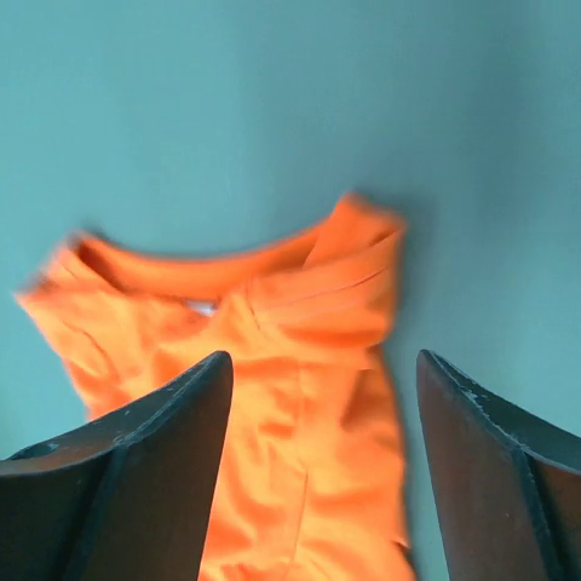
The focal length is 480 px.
- sideways alignment to the orange t-shirt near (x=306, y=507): 12 millimetres left
- sensor-to-orange t-shirt distance: 259 millimetres
